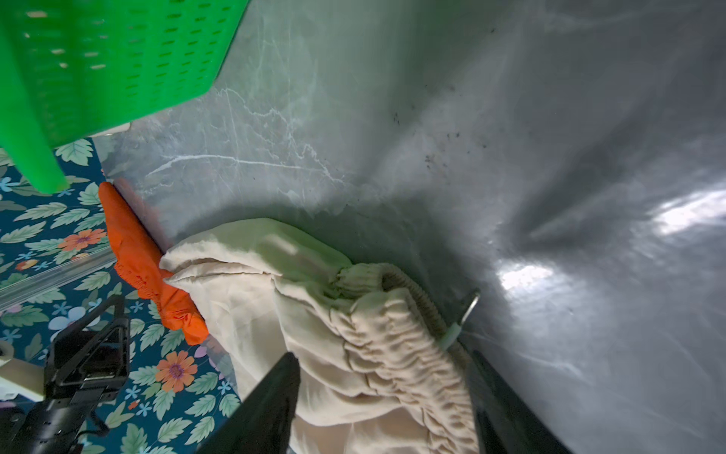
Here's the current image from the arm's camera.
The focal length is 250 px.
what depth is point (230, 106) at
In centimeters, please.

17.4

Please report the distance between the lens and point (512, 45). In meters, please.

0.079

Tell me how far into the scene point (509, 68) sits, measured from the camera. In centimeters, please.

8.2

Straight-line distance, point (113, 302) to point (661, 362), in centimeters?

57.1

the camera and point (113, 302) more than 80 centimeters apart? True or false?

false

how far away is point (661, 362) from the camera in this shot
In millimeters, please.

92

